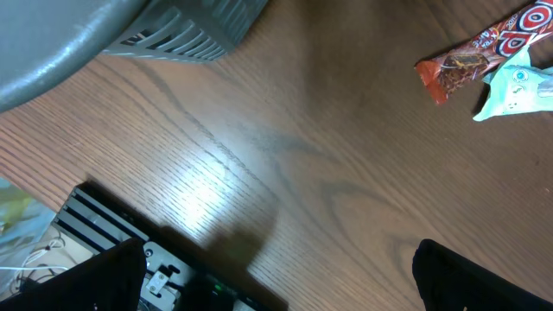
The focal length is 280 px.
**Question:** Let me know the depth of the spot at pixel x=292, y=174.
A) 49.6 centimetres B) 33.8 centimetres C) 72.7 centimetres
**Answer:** B)

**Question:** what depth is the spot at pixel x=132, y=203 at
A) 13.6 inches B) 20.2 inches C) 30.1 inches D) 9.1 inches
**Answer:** A)

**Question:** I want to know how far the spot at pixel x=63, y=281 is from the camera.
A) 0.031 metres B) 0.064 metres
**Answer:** B)

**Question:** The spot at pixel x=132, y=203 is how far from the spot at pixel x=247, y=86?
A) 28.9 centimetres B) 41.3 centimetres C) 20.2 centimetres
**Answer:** C)

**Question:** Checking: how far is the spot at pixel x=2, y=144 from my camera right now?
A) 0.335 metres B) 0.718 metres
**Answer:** A)

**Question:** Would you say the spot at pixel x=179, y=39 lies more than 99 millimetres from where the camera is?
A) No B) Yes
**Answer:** B)

